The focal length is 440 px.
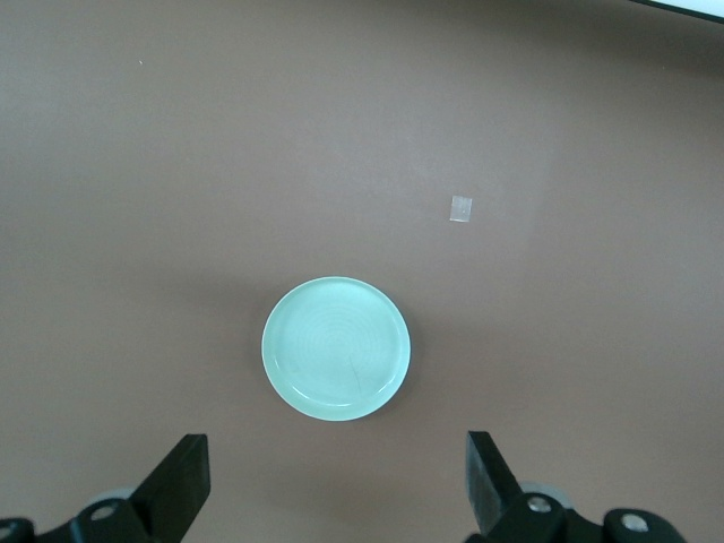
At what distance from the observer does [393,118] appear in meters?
0.524

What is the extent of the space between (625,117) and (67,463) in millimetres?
839

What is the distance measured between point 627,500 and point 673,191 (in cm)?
40.8

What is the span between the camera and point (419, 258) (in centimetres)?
54.4

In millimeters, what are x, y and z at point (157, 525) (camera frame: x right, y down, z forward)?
(-55, 66, 115)

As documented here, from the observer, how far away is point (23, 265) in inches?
21.60

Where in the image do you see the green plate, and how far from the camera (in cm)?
(336, 350), 55.9 cm

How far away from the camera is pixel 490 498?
119mm

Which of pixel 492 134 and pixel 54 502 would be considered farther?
pixel 54 502

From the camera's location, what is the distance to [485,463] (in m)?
0.126

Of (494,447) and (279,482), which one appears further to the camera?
(279,482)

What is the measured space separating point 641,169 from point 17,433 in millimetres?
869

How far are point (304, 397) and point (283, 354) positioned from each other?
63 mm

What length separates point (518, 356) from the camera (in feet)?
1.833

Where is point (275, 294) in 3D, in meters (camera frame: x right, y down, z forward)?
(-0.113, 0.023, 0.552)

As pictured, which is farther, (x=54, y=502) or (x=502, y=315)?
(x=54, y=502)

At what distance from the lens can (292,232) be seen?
54.2 cm

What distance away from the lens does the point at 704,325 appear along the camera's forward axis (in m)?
0.552
